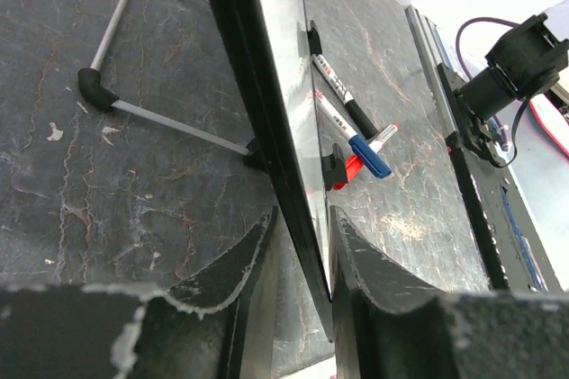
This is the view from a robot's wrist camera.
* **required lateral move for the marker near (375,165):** Right.
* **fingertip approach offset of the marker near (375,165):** 11.7 cm.
